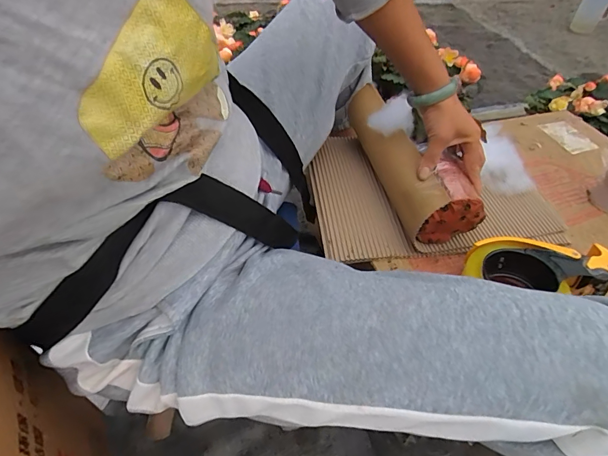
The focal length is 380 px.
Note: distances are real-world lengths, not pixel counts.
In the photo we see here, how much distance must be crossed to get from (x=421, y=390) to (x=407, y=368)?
0.02 metres

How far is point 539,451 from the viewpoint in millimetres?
231

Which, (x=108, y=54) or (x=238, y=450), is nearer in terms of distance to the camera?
(x=108, y=54)

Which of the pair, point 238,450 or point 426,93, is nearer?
point 426,93

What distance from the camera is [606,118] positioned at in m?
0.93

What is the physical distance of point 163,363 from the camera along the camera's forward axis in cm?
31.6

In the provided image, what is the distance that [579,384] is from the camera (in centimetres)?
19.9

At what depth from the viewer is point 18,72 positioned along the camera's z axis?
158 millimetres

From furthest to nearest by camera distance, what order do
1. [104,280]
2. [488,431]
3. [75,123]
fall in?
[104,280] → [488,431] → [75,123]

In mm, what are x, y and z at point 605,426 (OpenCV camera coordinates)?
(167, 110, 197)

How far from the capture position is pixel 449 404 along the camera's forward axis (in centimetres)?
22.8

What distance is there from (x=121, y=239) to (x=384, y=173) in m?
0.35

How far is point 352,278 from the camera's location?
304mm

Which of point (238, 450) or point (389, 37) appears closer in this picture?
point (389, 37)

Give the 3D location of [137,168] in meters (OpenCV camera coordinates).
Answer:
(-0.109, -0.040, 0.269)

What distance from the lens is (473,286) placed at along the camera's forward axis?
0.26 m

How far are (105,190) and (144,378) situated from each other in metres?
0.16

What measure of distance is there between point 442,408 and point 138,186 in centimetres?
24.1

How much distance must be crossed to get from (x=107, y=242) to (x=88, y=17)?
157 mm

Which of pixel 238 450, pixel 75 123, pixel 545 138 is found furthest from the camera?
pixel 545 138

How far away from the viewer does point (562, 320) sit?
21.4 cm

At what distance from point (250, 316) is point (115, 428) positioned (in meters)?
0.41

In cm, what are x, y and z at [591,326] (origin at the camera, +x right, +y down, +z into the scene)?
(16.9, 5.8, 20.9)
